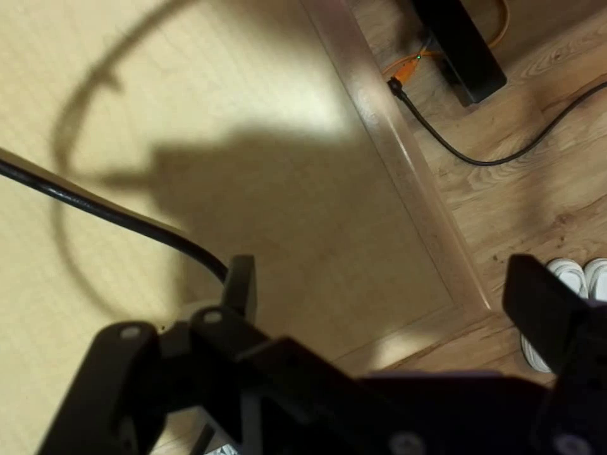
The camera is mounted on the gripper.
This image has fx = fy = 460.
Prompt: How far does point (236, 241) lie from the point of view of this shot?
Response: Roughly 28.6 cm

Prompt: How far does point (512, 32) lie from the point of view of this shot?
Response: Roughly 104.9 cm

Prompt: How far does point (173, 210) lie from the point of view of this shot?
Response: Roughly 28.5 cm

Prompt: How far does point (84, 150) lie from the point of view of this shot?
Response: Roughly 28.2 cm

